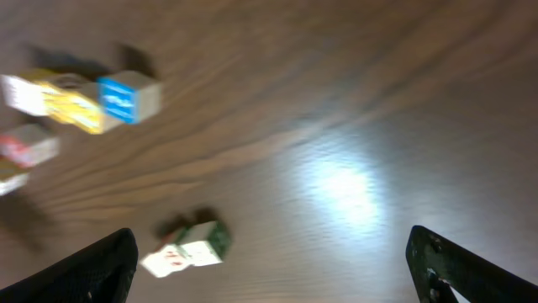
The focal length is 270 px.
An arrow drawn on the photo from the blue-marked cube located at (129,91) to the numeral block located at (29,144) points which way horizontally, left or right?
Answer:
left
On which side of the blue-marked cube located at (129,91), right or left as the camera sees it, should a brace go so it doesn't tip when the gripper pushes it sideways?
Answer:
left
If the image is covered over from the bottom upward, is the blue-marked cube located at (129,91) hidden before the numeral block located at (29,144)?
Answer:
no
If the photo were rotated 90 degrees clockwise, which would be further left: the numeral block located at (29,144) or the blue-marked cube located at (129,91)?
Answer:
the numeral block
